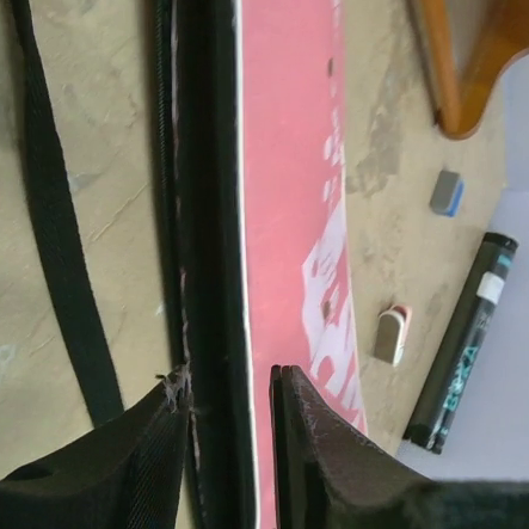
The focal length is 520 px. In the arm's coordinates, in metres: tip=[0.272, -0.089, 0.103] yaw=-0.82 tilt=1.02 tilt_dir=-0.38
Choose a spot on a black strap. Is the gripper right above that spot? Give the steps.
Black strap: at (44, 176)
Spot straight below the gripper: (41, 291)
Error right in the picture ≈ 0.009 m
Error up in the picture ≈ 0.043 m
Picture right, in the arm's axes = (cos(yaw), sin(yaw)) = (cos(-0.82), sin(-0.82)) = (0.682, -0.731)
Picture up, in the arm's axes = (-sin(yaw), cos(yaw)) = (0.731, 0.682)
Move = error right × picture right + error up × picture up = 0.009 × (0.682, -0.731) + 0.043 × (0.731, 0.682) = (0.038, 0.023) m
Goal = tip + move = (0.272, -0.089) + (0.038, 0.023) = (0.310, -0.066) m
Distance to move = √(0.038² + 0.023²) = 0.044 m
Lined up (within 0.02 m)? 0.044 ≥ 0.02, so no
